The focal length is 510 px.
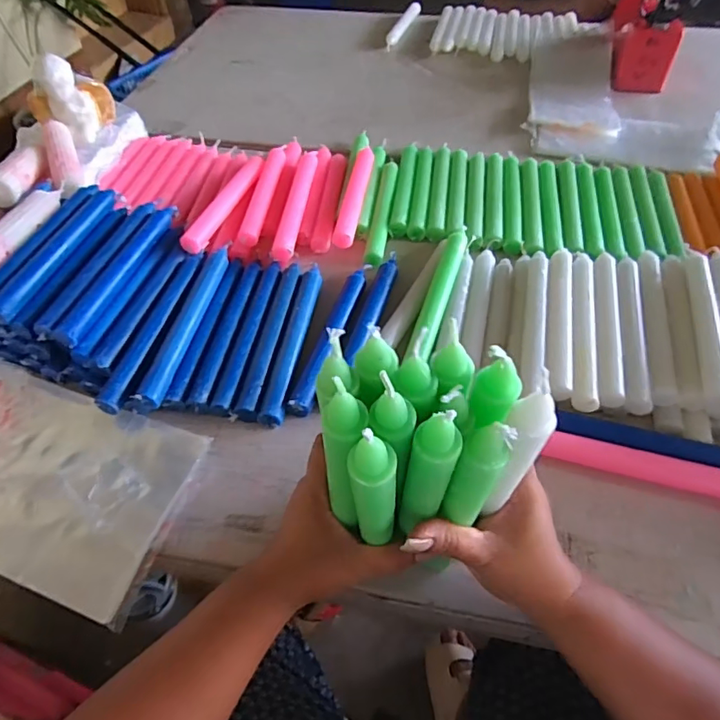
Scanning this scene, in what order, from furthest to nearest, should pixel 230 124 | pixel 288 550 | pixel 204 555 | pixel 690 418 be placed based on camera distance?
pixel 230 124 > pixel 690 418 > pixel 204 555 > pixel 288 550

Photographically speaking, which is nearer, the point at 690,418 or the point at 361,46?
the point at 690,418

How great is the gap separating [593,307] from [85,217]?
54.0 centimetres

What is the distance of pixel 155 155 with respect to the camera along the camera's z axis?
0.727 meters

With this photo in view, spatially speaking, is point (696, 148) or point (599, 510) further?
point (696, 148)

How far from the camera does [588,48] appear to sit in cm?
93.0

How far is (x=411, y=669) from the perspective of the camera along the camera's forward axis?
98.3cm

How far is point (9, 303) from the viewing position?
475 millimetres

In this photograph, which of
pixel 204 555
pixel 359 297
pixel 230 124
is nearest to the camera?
pixel 204 555

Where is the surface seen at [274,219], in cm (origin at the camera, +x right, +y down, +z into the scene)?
(-10.6, -17.4, 63.2)

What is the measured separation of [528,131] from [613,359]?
1.531 ft

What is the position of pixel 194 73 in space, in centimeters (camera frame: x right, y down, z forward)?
(-31.7, -54.8, 97.7)

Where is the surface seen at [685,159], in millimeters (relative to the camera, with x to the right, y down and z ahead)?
(457, -282, 717)

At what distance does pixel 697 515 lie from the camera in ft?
1.336

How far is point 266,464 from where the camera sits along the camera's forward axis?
435 millimetres

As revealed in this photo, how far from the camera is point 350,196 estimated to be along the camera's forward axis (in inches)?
25.10

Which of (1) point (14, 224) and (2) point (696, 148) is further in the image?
(2) point (696, 148)

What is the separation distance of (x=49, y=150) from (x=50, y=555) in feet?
1.623

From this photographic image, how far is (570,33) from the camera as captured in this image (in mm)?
970

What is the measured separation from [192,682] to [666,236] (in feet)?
2.134

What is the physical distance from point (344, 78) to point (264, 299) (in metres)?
0.635

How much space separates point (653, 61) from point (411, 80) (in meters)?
0.403

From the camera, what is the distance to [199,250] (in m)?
0.567
